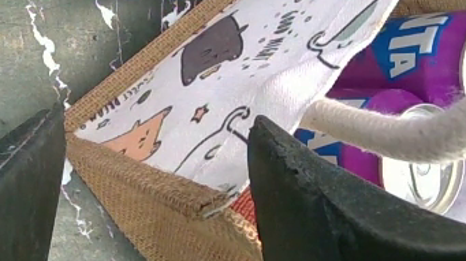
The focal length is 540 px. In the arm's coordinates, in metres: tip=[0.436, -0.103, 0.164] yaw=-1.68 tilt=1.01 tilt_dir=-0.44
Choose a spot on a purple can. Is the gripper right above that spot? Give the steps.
Purple can: at (437, 56)
Spot straight below the gripper: (31, 107)
Offset right in the picture ≈ 0.171 m
Offset up in the picture ≈ 0.026 m
Picture right, in the arm's axes = (cos(yaw), sin(yaw)) = (cos(-1.68), sin(-1.68)) = (-0.109, -0.994)
Picture up, in the arm's axes = (-sin(yaw), cos(yaw)) = (0.994, -0.109)
Move = offset right * picture right + offset up * picture up = 0.171 * (-0.109, -0.994) + 0.026 * (0.994, -0.109) = (0.007, -0.173) m
New position = tip + move = (0.436, -0.103) + (0.007, -0.173) = (0.443, -0.276) m
Length of the move = sqrt(0.007^2 + (-0.173)^2) = 0.173 m
Lined up (within 0.02 m)? 0.173 >= 0.02, so no
